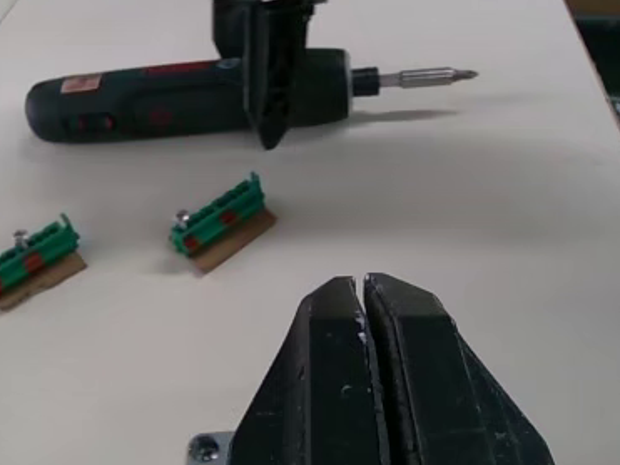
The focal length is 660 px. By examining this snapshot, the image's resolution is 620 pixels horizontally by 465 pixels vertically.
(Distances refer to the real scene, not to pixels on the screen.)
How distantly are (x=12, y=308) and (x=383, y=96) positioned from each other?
222mm

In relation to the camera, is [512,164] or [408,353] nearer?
[408,353]

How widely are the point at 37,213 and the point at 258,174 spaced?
0.384ft

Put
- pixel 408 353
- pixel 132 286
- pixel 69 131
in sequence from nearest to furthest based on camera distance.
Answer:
1. pixel 408 353
2. pixel 132 286
3. pixel 69 131

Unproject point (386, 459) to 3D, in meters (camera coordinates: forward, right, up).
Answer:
(0.061, 0.007, -0.021)

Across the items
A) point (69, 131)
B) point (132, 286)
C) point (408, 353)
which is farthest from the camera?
point (69, 131)

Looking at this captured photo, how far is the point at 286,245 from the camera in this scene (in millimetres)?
298

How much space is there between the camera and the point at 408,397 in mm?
67

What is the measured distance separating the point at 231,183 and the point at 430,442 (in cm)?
27.7

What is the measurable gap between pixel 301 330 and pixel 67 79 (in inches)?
12.41

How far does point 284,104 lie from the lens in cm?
29.8

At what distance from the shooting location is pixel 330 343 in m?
0.073

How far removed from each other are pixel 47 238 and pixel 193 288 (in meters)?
0.071

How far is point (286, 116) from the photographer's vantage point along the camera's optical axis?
0.993ft

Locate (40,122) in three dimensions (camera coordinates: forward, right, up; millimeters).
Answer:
(350, -145, 59)

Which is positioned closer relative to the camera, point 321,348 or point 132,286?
point 321,348

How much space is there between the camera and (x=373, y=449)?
0.201 ft

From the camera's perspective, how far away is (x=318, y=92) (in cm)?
33.8

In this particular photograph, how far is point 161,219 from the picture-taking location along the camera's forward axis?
0.316 meters

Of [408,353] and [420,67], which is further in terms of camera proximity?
[420,67]

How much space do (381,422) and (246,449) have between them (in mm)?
14

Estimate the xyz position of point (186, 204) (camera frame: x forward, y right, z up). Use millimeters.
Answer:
(322, -61, 13)

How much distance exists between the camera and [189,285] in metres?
0.287
